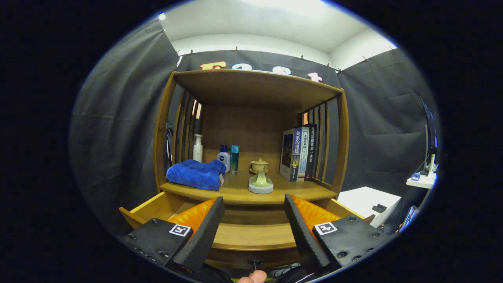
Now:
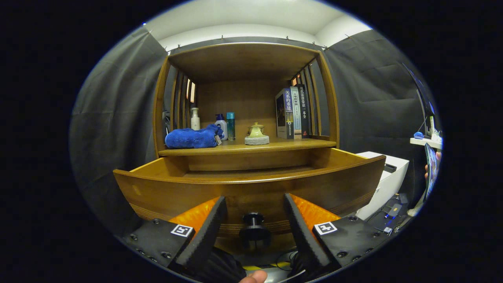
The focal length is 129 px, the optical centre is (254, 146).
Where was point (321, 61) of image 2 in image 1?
[342, 102]
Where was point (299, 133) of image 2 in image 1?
[302, 176]
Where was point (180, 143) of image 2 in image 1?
[183, 182]
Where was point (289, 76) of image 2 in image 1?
[301, 109]
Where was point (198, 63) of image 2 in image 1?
[207, 86]
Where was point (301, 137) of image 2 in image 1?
[303, 180]
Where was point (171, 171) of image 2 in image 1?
[170, 205]
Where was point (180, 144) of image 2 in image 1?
[182, 182]
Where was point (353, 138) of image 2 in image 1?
[352, 172]
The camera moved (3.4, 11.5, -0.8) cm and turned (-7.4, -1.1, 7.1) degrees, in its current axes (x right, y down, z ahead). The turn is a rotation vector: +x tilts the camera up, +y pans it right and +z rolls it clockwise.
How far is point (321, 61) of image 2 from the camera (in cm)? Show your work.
Same point in image 1: (342, 102)
Lens distortion: too large to triangulate
Estimated depth ≈ 32.5 cm
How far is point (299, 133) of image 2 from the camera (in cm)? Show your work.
Same point in image 1: (302, 176)
Lens distortion: too large to triangulate
Estimated depth ≈ 52.5 cm
